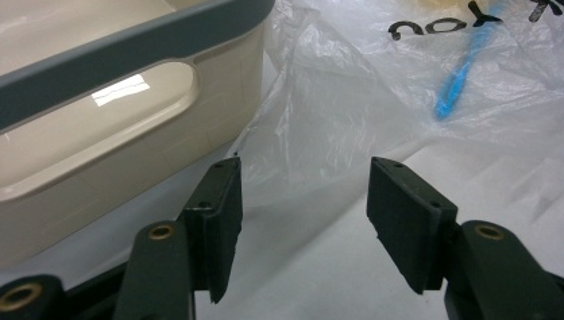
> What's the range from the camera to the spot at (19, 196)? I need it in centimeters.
Estimated at 10.5 centimeters.
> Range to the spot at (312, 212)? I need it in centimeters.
It's 15.6 centimeters away.
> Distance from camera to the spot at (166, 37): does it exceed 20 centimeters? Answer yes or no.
No
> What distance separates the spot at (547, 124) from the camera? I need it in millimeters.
Estimated at 190 millimeters.
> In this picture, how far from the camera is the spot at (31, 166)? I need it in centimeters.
Depth: 16.3 centimeters.
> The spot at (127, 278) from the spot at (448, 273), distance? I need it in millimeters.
Approximately 72 millimeters.
